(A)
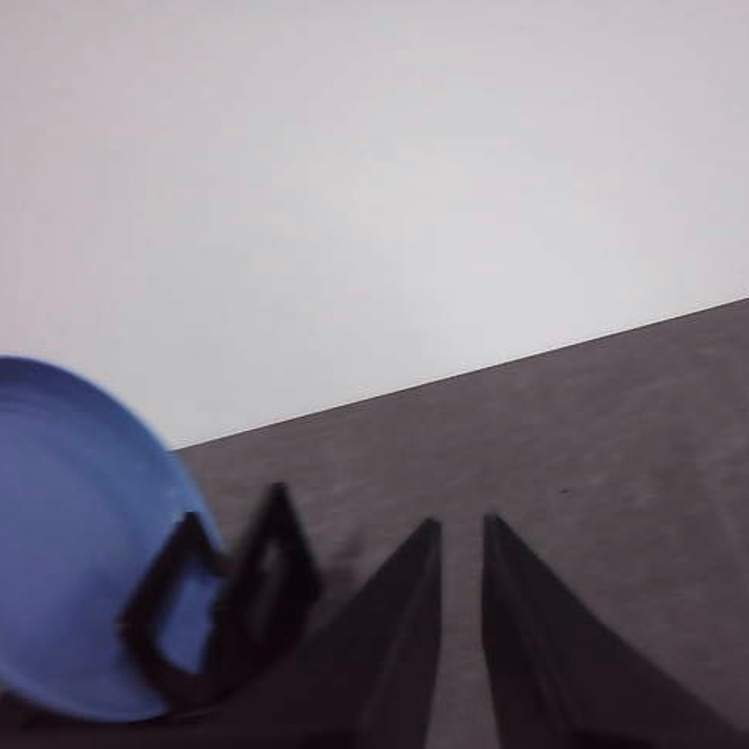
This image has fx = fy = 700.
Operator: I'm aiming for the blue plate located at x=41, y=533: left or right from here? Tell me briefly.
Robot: left
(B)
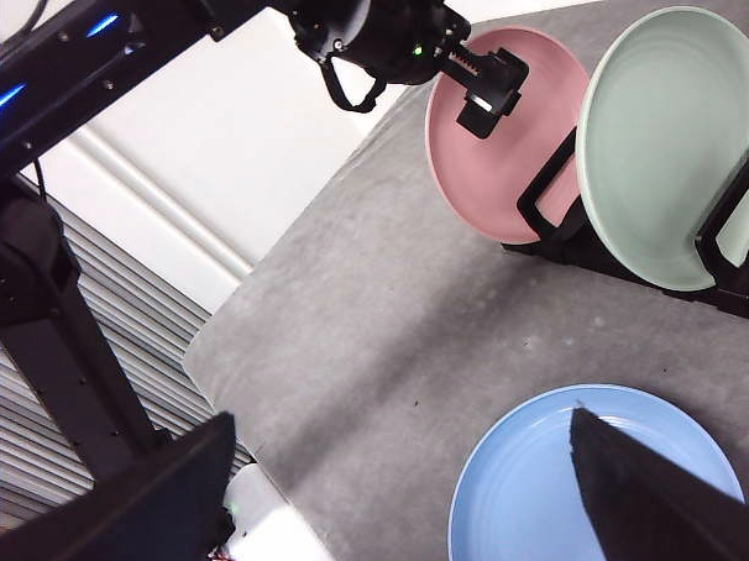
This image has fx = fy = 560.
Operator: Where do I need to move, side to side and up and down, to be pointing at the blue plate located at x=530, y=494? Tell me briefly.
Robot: Correction is 9.5 centimetres right and 22.2 centimetres down.
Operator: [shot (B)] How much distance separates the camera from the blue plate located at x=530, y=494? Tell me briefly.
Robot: About 42.3 centimetres.
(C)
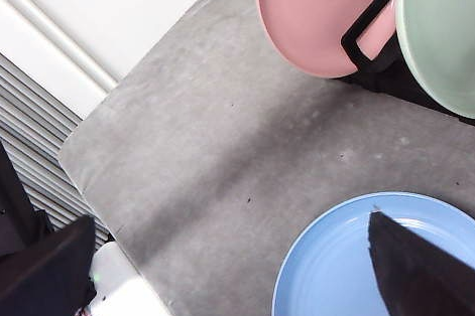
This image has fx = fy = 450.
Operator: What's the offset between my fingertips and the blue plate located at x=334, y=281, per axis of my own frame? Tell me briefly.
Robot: Move the gripper 9.4 centimetres right, 22.0 centimetres down and 23.4 centimetres forward.
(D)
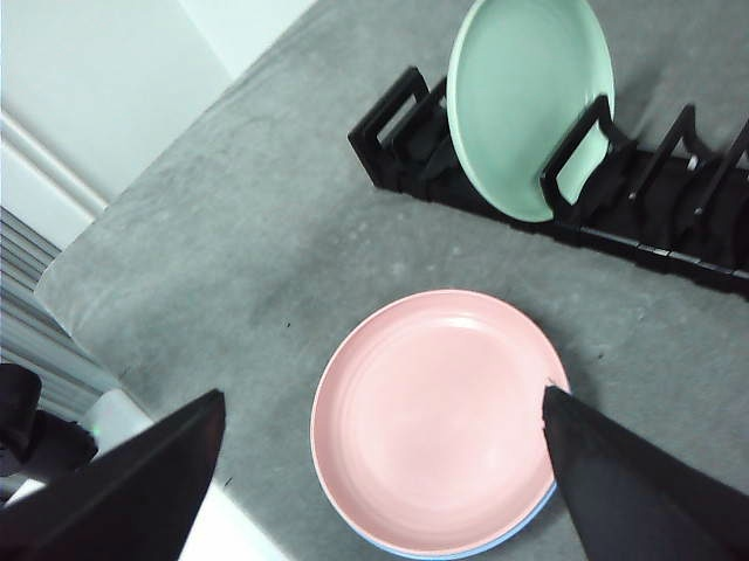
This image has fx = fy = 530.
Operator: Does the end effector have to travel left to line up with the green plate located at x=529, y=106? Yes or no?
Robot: no
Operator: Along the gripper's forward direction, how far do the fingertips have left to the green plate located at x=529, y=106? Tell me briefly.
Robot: 38.0 centimetres in the pointing direction.
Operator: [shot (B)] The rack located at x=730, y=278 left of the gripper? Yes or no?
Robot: no
